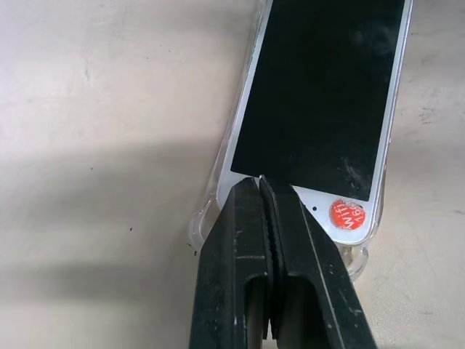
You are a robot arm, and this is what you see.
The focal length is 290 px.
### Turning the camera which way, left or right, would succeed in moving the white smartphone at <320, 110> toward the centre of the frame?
Right

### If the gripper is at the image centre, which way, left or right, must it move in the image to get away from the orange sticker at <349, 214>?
Left

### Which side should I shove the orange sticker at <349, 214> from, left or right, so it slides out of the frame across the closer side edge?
Left

